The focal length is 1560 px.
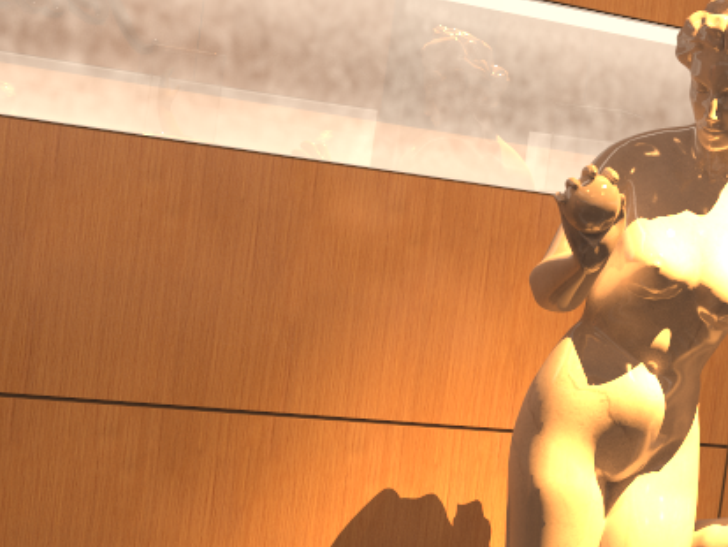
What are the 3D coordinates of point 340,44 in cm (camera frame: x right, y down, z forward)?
(-5, -46, 315)

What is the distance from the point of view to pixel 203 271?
310 centimetres

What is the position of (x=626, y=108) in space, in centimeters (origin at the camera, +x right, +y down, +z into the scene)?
(57, -36, 335)

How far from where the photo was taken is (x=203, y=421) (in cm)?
314

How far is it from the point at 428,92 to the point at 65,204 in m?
0.76

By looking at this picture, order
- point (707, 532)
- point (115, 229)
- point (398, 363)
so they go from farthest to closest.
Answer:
point (398, 363) > point (115, 229) > point (707, 532)

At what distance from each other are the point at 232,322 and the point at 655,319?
874 millimetres

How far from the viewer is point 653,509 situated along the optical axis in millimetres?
2770

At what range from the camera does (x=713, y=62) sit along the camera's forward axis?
260cm

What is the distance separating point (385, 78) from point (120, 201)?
58 centimetres

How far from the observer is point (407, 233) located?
322 centimetres

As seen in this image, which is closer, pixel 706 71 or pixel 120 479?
pixel 706 71

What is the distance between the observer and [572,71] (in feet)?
10.9

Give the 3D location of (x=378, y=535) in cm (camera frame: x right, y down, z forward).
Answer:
(3, 54, 327)

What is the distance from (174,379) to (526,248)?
78cm

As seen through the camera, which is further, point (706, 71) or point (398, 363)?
point (398, 363)

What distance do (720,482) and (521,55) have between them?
3.57ft

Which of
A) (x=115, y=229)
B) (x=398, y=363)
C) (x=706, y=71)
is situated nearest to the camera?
(x=706, y=71)

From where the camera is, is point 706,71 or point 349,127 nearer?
point 706,71

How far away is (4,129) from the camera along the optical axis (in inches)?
117

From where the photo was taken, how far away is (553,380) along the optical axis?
9.00 feet

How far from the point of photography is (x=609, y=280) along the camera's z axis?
273 centimetres

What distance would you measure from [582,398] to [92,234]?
0.99 metres
